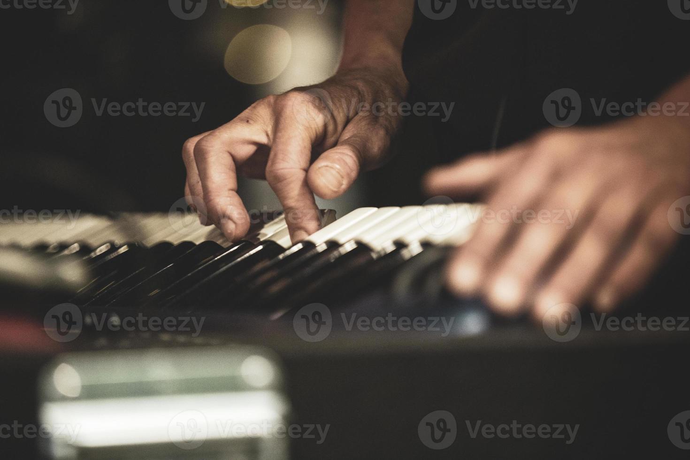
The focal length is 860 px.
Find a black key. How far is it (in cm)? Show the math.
Location: (303, 276)
Edge pixels: (252, 306), (358, 242)
Apparent span = √((358 - 252)² + (306 - 242)²) = 124 px
Physical span ≈ 7.2 cm
Distance = focal length × physical span / apparent span = 860 × 7.2 / 124 = 49.9 cm
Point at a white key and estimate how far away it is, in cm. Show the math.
Location: (446, 226)
Edge pixels: (402, 242), (480, 213)
Apparent span = √((480 - 402)² + (242 - 213)²) = 83 px
Physical span ≈ 5.1 cm
Distance = focal length × physical span / apparent span = 860 × 5.1 / 83 = 52.8 cm
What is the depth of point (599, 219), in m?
0.451
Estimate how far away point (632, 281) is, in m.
0.440
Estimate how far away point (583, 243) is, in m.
0.444
